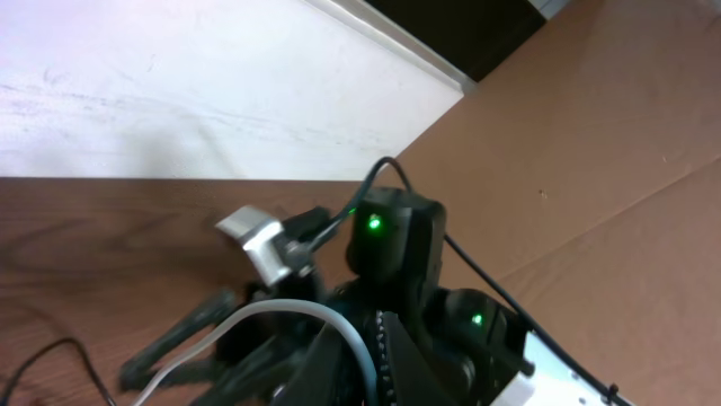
From the camera, pixel (x=584, y=257) is more distant than pixel (x=270, y=320) by 0.550 m.
Looking at pixel (x=55, y=264) and pixel (x=473, y=274), the one further back is pixel (x=473, y=274).
Pixel (x=355, y=29) lies at roughly 0.524 m from the camera.
From the viewpoint of this photo, pixel (x=328, y=166) is 0.855 m away.
The 3D distance between pixel (x=270, y=320) and pixel (x=55, y=264) comes to 0.349 m.
The distance from the camera to pixel (x=403, y=73) is 0.685 m.
A string stretched from pixel (x=328, y=166) to pixel (x=403, y=73) would measure 0.279 m.
Measured point to point, pixel (x=584, y=257) and pixel (x=355, y=29) are 0.654 m apart.
